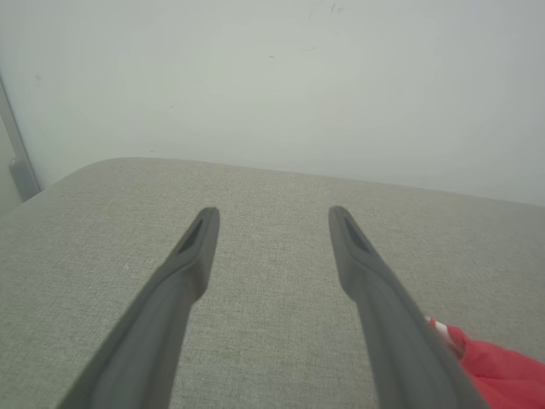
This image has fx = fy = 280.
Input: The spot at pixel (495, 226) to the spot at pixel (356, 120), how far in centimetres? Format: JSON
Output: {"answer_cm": 31.9}
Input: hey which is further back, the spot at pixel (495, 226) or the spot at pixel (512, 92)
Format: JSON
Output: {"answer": "spot at pixel (512, 92)"}
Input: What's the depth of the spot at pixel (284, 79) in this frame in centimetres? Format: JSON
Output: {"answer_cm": 54.3}
